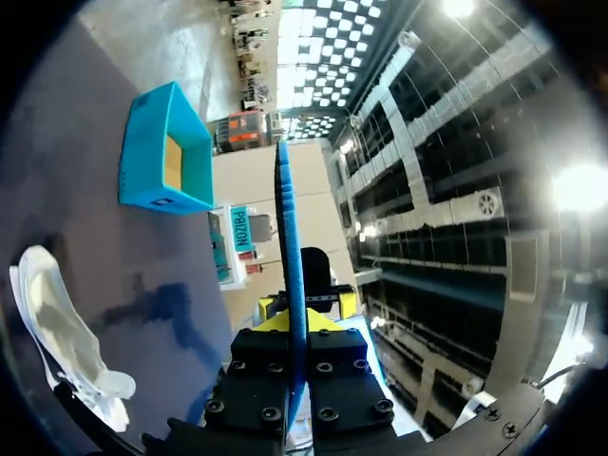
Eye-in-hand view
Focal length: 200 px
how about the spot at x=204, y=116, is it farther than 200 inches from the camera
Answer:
no
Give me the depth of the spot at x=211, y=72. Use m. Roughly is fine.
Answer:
3.16 metres
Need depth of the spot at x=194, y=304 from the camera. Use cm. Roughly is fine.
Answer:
63 centimetres
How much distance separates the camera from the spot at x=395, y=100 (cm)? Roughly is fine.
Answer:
560 centimetres
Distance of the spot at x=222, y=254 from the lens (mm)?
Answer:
1801 millimetres
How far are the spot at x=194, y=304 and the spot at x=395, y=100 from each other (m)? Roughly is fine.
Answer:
8.10 metres
